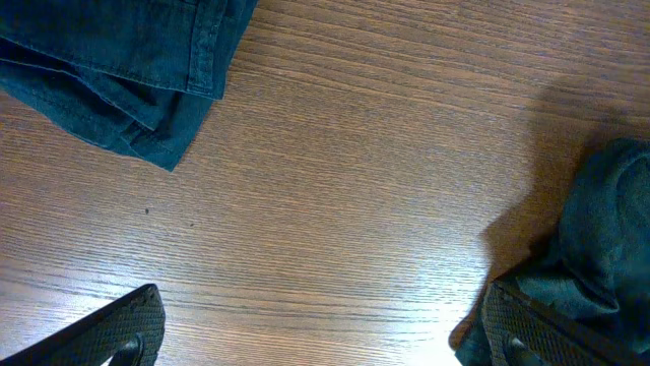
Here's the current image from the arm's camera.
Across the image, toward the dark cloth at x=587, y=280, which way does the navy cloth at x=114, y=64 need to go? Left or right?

right

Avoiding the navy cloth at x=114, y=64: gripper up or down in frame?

down

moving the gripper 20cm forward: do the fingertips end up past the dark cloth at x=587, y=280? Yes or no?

Yes.

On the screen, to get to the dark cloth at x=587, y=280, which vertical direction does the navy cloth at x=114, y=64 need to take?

down

